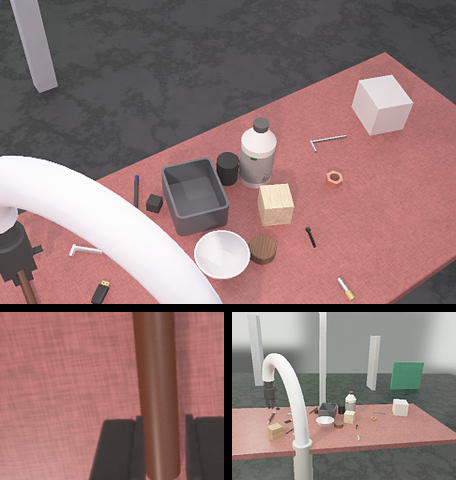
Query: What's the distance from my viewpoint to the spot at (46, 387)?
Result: About 17.8 cm.
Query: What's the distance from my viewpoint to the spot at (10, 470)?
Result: About 20.0 cm.
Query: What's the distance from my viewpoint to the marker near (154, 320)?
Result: About 14.4 cm.
